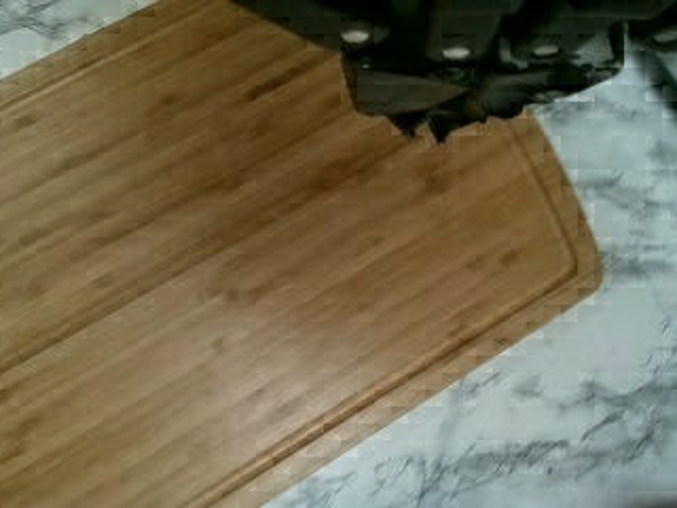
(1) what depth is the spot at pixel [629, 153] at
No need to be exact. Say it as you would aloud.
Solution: Forty-four centimetres
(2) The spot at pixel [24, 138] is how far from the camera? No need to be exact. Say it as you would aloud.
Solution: Thirty-nine centimetres
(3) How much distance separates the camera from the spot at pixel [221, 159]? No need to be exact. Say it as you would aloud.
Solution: Thirty-nine centimetres
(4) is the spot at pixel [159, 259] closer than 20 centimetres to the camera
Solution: No
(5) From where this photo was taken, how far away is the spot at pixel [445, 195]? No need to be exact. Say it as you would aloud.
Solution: Forty-one centimetres
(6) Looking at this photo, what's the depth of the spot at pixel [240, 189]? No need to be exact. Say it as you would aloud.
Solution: Thirty-nine centimetres
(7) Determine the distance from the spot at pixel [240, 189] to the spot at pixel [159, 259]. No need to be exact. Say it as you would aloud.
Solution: Six centimetres
